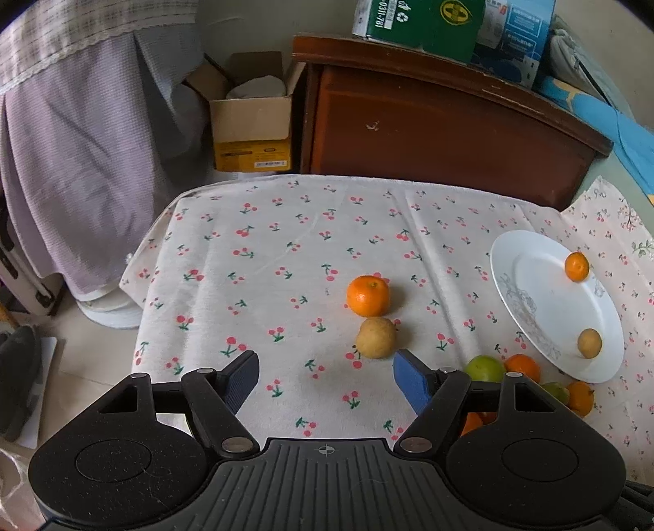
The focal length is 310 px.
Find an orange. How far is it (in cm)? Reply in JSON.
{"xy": [368, 293], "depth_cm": 21.7}
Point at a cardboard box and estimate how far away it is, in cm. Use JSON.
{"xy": [250, 130], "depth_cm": 41.8}
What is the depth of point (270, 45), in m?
0.531
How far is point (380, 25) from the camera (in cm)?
21.9
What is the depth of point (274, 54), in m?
0.548
